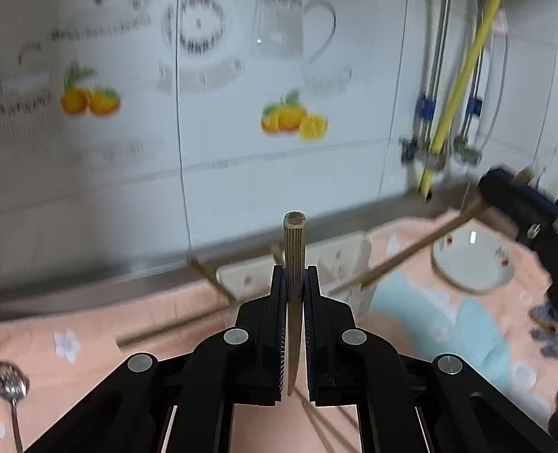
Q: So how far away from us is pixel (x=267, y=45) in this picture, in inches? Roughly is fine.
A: Approx. 12 in
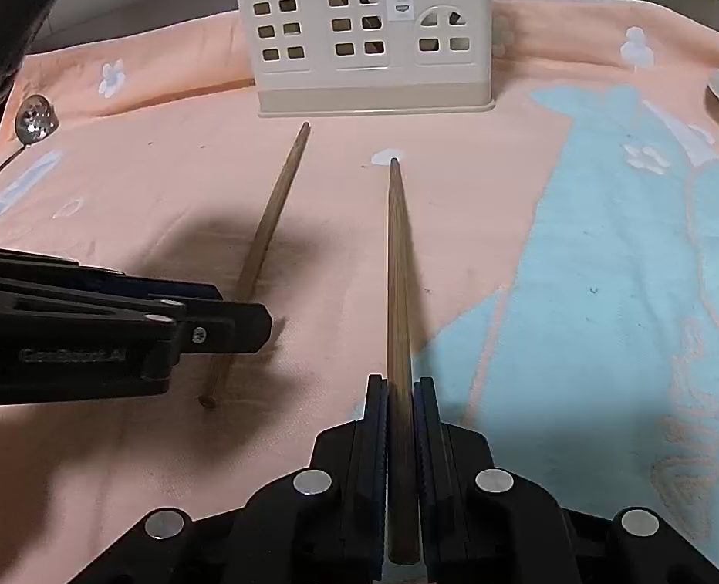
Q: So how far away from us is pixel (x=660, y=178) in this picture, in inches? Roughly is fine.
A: Approx. 9 in
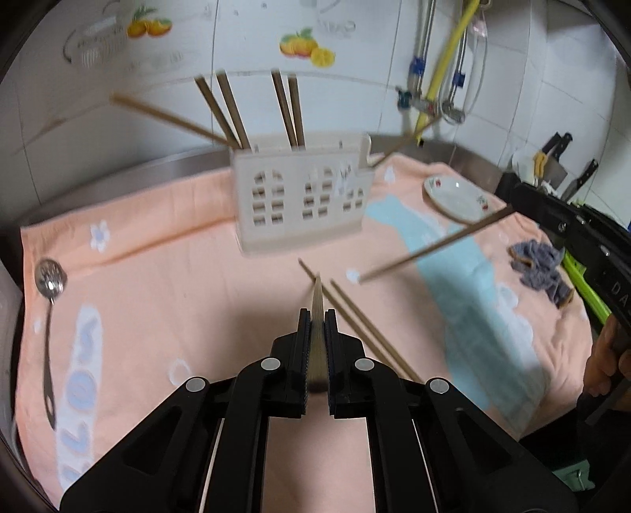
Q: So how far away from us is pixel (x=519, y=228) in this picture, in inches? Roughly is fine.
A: Approx. 17 in
